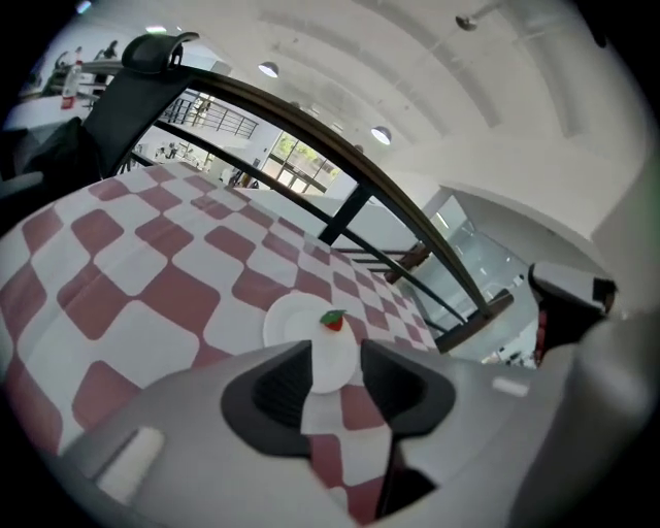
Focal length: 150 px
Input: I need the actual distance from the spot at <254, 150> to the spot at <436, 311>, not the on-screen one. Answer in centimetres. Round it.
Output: about 737 cm
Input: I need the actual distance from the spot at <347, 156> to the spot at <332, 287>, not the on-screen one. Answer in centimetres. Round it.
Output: about 39 cm
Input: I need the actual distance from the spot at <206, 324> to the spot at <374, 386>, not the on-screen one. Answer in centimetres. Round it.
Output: about 18 cm
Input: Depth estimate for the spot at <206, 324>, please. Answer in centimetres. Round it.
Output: about 14 cm
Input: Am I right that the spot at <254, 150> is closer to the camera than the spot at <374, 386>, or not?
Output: nope
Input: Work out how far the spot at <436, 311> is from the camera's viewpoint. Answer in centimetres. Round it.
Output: about 342 cm
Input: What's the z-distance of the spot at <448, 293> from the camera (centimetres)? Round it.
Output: about 336 cm
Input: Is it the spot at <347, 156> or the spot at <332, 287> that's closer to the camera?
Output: the spot at <332, 287>
